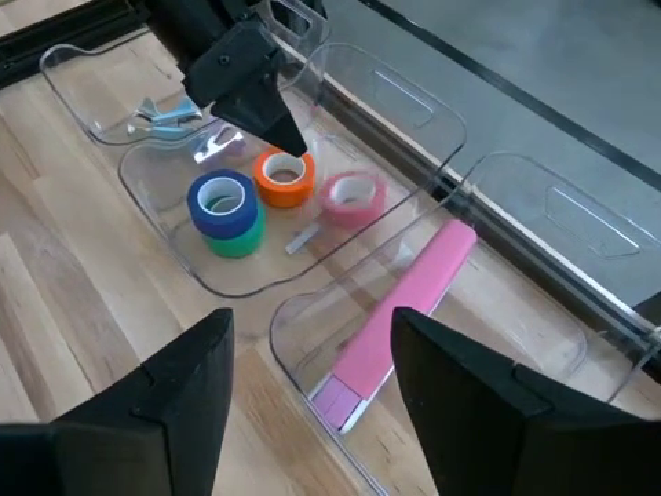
- Swinging the camera right or left: which one points it more away from the blue roll at x=221, y=199?
= right
- Listing them right to left as the camera sees them, which should I name first, the pink stapler or the blue roll at x=221, y=199?
= the pink stapler
- If the pink stapler should be pushed toward the green roll at x=233, y=248, do the fingers go on its right or left side in the camera image?
= right
